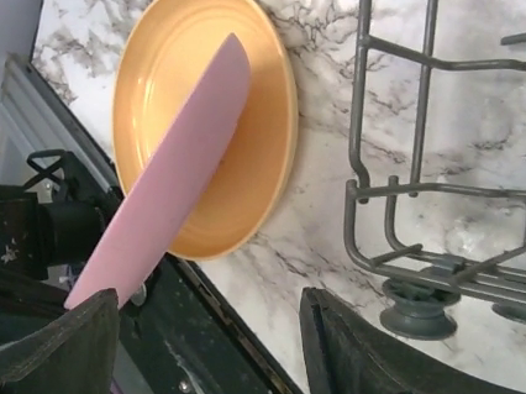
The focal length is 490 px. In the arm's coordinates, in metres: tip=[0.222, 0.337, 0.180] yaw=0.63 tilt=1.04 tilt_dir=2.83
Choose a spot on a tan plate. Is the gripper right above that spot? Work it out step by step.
Tan plate: pixel (179, 33)
Where the gripper would land: (433, 247)
Error right in the image ≈ -0.191 m
Error up in the image ≈ 0.153 m
Image right, in the arm's axes = (cos(yaw), sin(yaw)) = (cos(0.63), sin(0.63)) = (0.808, 0.589)
Image up, in the arm's axes = (-sin(yaw), cos(yaw)) = (-0.589, 0.808)
Move = error right × image right + error up × image up = -0.191 × (0.808, 0.589) + 0.153 × (-0.589, 0.808) = (-0.244, 0.011) m
Goal = tip + move = (0.222, 0.337) + (-0.244, 0.011) = (-0.022, 0.348) m
Length of the move = √((-0.244)² + 0.011²) = 0.244 m
Lined up (within 0.02 m)? 0.244 ≥ 0.02, so no
